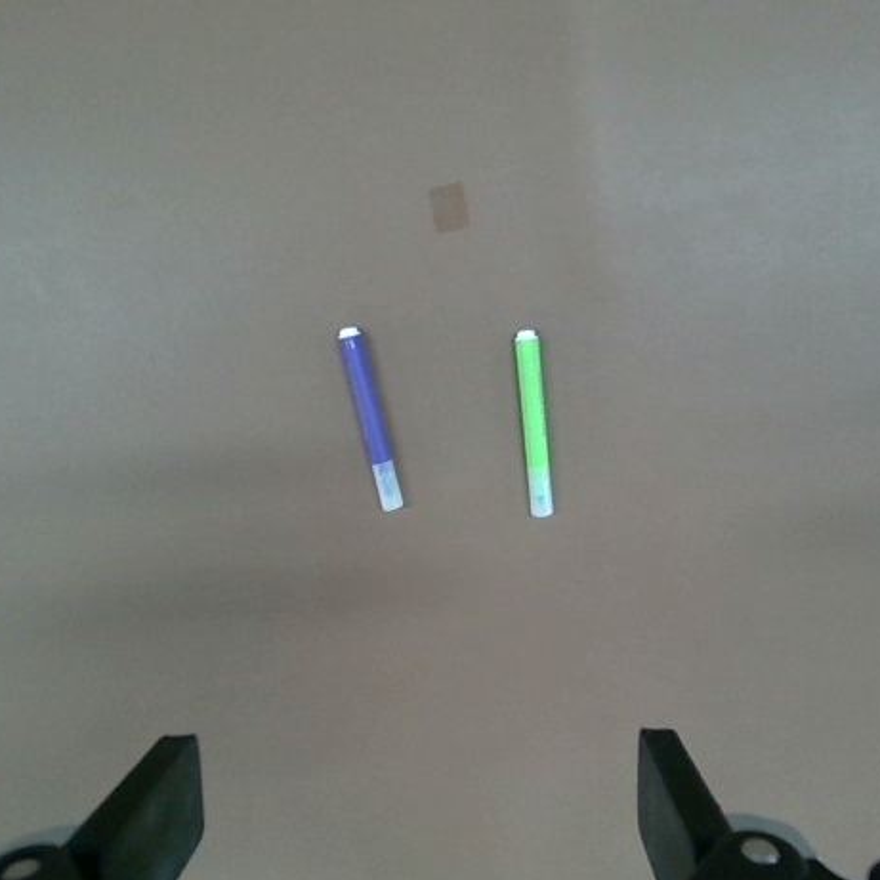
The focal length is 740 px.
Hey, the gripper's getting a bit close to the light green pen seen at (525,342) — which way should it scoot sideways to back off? left
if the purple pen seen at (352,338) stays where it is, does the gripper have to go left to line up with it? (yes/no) yes
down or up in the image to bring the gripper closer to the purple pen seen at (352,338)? up
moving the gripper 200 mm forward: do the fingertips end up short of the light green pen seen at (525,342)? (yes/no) yes
